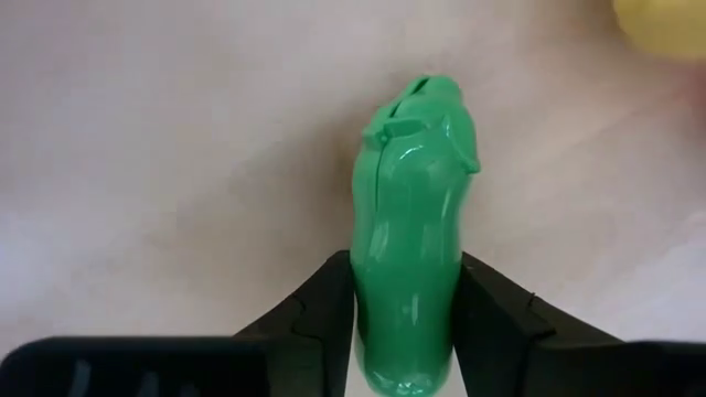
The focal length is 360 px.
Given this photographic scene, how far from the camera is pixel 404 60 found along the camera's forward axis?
8.8 cm

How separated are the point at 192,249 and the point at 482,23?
92mm

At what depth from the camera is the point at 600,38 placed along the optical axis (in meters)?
0.092

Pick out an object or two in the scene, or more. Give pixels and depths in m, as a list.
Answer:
- green toy cucumber (415, 221): 0.075 m

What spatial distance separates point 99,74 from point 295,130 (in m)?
0.046

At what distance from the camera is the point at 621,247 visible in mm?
103

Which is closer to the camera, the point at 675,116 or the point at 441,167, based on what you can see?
the point at 441,167

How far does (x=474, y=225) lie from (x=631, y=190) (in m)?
0.047

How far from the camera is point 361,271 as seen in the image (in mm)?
80

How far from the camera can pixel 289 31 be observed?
0.084m

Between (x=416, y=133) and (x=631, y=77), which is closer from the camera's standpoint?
(x=416, y=133)

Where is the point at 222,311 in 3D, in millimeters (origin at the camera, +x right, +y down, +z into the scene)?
(-35, 28, 93)

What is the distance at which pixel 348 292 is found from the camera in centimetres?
8.5

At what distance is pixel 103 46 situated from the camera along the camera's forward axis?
0.080m

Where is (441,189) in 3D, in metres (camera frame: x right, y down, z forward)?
(0.018, -0.003, 0.074)

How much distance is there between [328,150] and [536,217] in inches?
2.38

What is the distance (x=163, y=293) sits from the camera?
0.090 m
